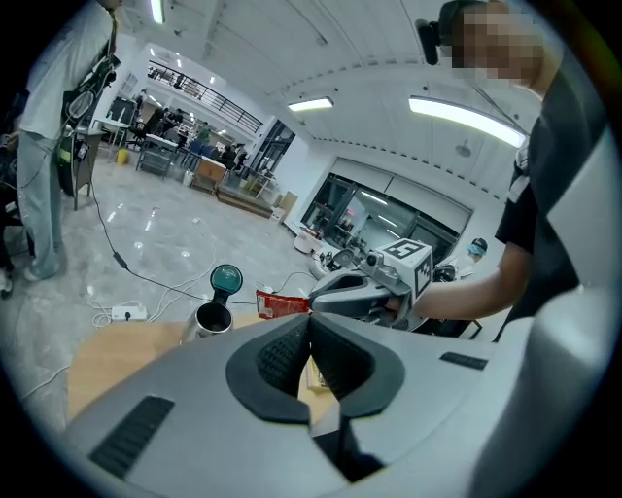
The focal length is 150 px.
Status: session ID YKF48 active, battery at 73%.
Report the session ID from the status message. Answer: The session ID is YKF48.
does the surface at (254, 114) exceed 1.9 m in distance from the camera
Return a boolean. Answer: true
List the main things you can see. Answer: A gripper, an open metal container, a red packet, a wooden table, cables, a power strip, desks and a few people are in view.
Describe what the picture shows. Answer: A fisheye view of a large, bright workspace where a person holds a gripper device with black-and-white markers near a red packet and an open metal container.
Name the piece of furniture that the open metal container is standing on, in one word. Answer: Table
